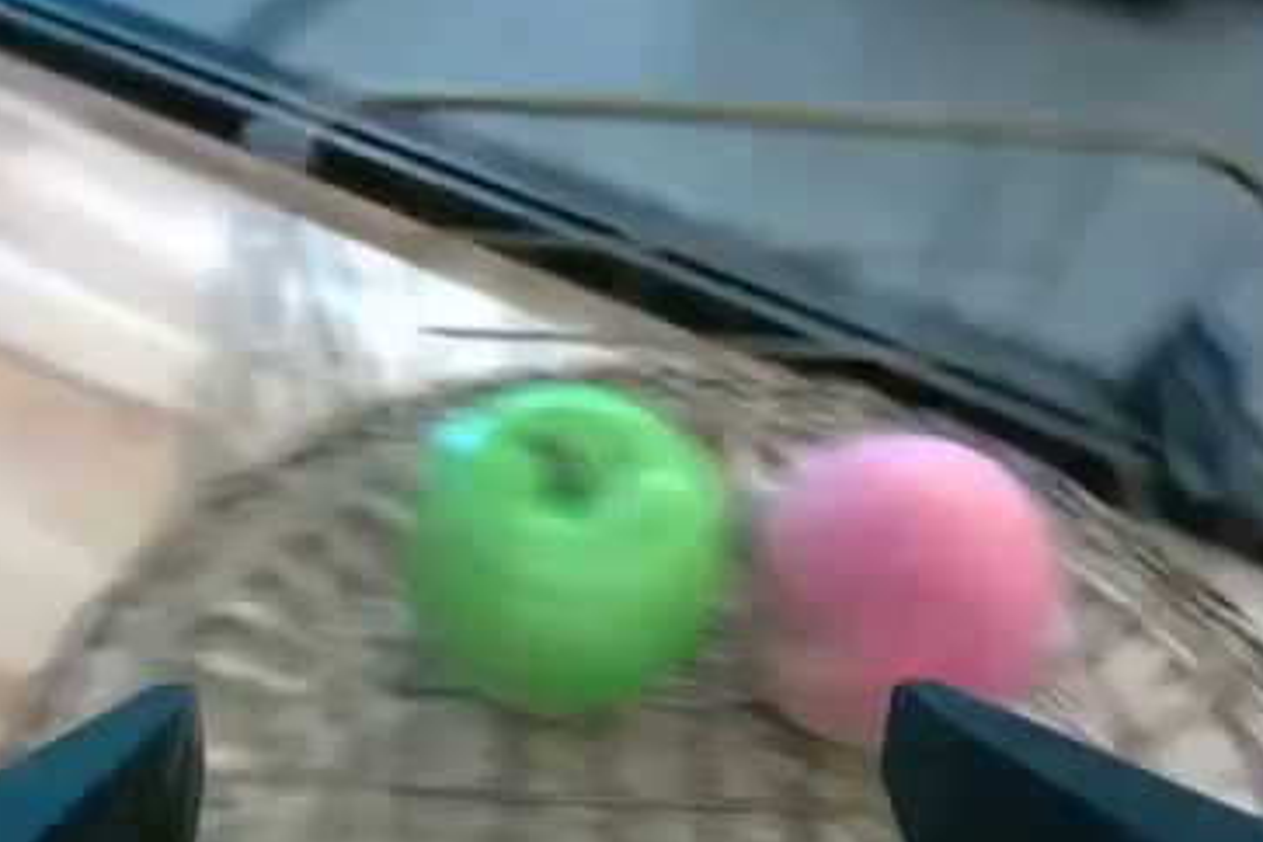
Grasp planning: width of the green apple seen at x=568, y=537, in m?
Roughly 0.072 metres.
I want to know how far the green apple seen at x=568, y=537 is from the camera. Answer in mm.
It's 250 millimetres away.
